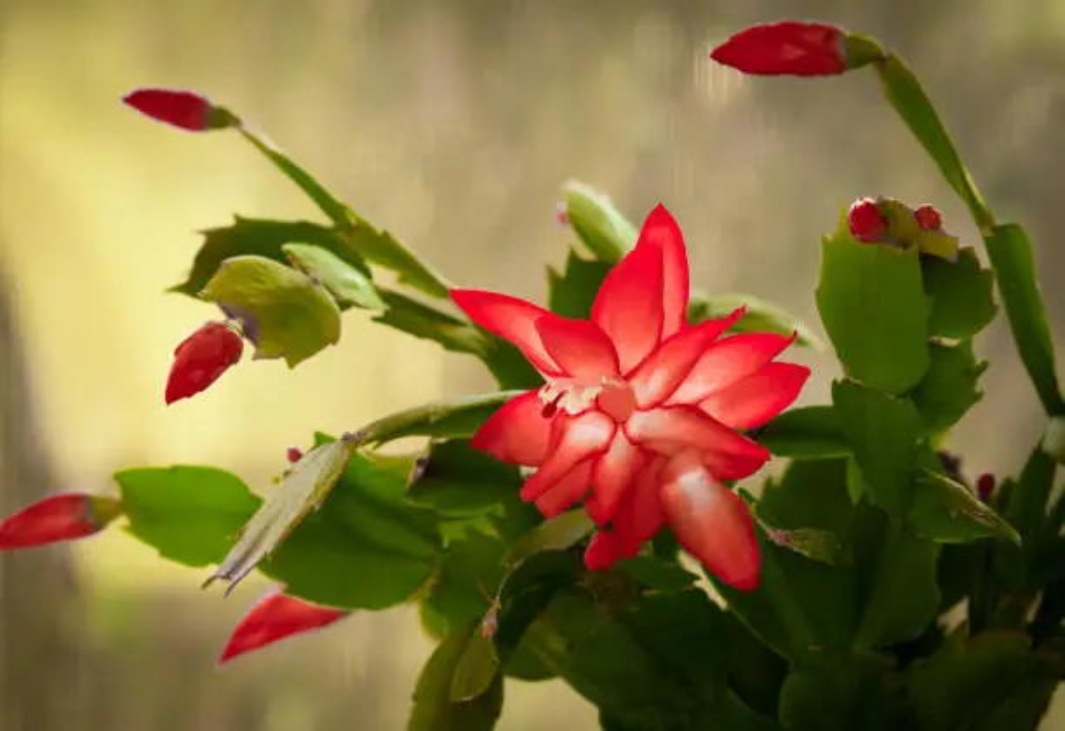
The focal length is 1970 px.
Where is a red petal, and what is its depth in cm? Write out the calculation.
Pixel: (689, 434)
Endpoints: (629, 422), (768, 451)
Apparent size = sqrt((768 - 629)^2 + (451 - 422)^2) = 142 px
Physical size: about 2.3 cm
Depth = focal length * physical size / apparent size = 1970 * 2.3 / 142 = 31.9 cm
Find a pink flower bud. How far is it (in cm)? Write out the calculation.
Pixel: (277, 623)
Endpoints: (218, 660), (341, 610)
Apparent size = sqrt((341 - 218)^2 + (660 - 610)^2) = 133 px
Physical size: about 2.8 cm
Depth = focal length * physical size / apparent size = 1970 * 2.8 / 133 = 41.5 cm
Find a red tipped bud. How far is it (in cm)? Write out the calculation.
Pixel: (796, 49)
Endpoints: (710, 54), (883, 51)
Apparent size = sqrt((883 - 710)^2 + (54 - 51)^2) = 173 px
Physical size: about 3.3 cm
Depth = focal length * physical size / apparent size = 1970 * 3.3 / 173 = 37.6 cm
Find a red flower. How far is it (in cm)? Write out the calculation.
Pixel: (639, 408)
Endpoints: (493, 293), (750, 585)
Apparent size = sqrt((750 - 493)^2 + (585 - 293)^2) = 389 px
Physical size: about 6.4 cm
Depth = focal length * physical size / apparent size = 1970 * 6.4 / 389 = 32.4 cm
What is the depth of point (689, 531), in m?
0.323
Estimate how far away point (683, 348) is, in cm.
31.9
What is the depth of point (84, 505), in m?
0.402
